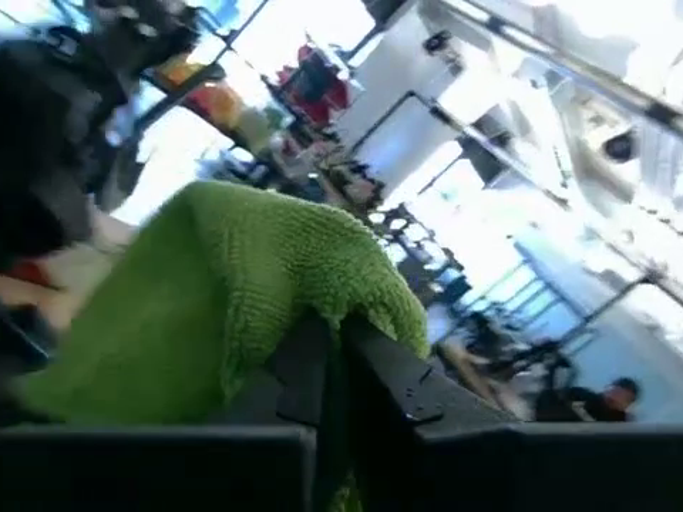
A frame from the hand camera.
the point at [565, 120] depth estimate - 366.9 centimetres
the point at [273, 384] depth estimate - 6.8 centimetres
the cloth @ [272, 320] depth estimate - 9.5 centimetres
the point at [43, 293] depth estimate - 58.5 centimetres
